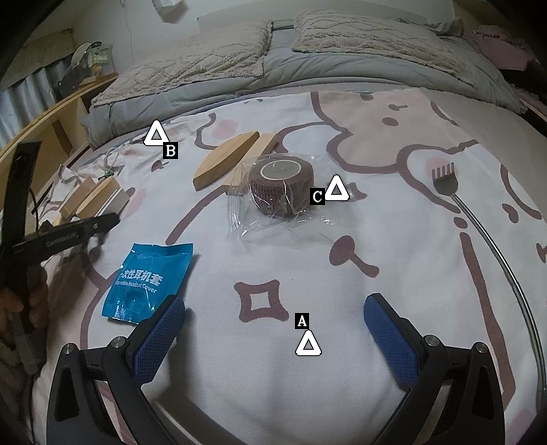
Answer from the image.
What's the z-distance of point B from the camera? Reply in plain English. I'd say 30.5 centimetres.
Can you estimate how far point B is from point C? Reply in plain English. Somewhere around 33.4 centimetres.
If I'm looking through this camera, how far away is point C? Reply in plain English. Approximately 16.0 centimetres.
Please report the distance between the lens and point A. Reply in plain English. Around 9.1 centimetres.
